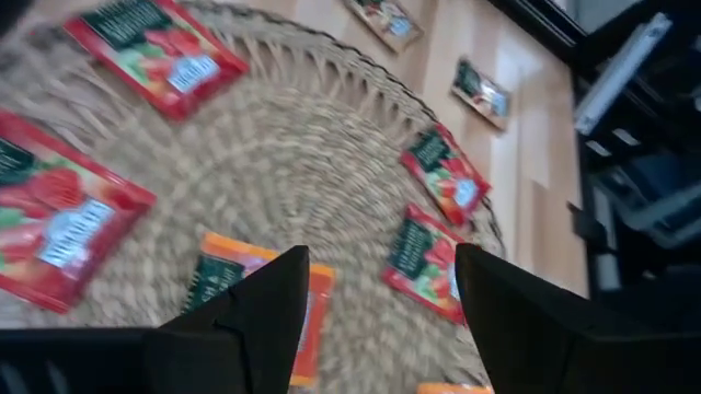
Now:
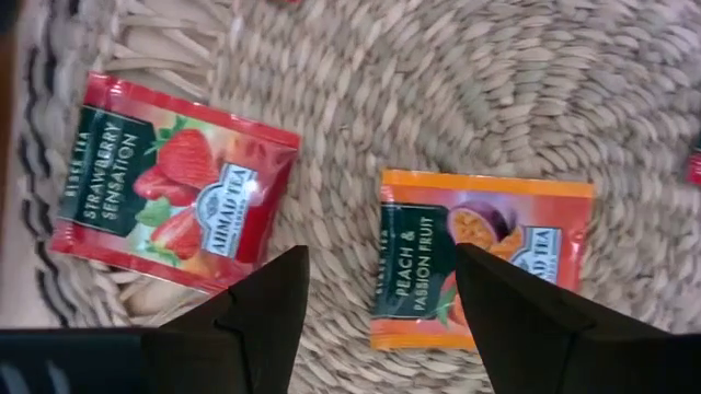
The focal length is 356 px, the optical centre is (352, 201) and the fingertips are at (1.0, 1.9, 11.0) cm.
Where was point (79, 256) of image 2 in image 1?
out of view
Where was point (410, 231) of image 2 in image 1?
[216, 276]
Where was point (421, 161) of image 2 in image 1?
[234, 235]
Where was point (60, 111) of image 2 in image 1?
out of view
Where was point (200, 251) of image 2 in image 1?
[33, 258]
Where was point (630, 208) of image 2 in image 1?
[354, 291]
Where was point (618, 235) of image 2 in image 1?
[347, 307]
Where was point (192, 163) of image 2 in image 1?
[59, 191]
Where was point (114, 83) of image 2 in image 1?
[14, 121]
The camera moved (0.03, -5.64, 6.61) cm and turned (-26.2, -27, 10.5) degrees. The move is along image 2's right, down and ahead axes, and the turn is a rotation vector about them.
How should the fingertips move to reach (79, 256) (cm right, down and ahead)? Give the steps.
Match in image 1: out of view, so can't triangulate
Estimated depth ≈ 12.9 cm
Right of the camera = (x - centre x) * depth / focal length = (79 - 352) * 12.9 / 356 = -9.9 cm
Down from the camera = (y - centre y) * depth / focal length = (256 - 201) * 12.9 / 356 = 2.0 cm
Offset = (right, down, depth) - fingertips = (-9.9, 2.0, 12.9) - (1.0, 1.9, 11.0) = (-10.9, 0.1, 1.9) cm
If I closed now, would that point be between the fingertips? no
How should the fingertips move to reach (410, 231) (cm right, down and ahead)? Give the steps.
Match in image 1: (216, 276)
Lens distortion: small
Corrected for the turn = (216, 276) rotated by (26.2, 27, -10.5) degrees = (392, 116)
Parallax in y = 116 - 231 = -115 px
Pixels from centre = 116 - 201 = -85 px
Depth = (focal length * move down - pixels from centre * move ahead) / parallax = (356 * (-5.64) - (-85) * 6.61) / (-115) = (-2007.84 - (-561.85)) / (-115) = -1445.99 / (-115) = 12.6 cm
Right of the camera = (x - centre x) * depth / focal length = (410 - 352) * 12.6 / 356 = 2.1 cm
Down from the camera = (y - centre y) * depth / focal length = (231 - 201) * 12.6 / 356 = 1.1 cm
Offset = (right, down, depth) - fingertips = (2.1, 1.1, 12.6) - (1.0, 1.9, 11.0) = (1.1, -0.8, 1.6) cm
If I closed now, would that point be between the fingertips? no
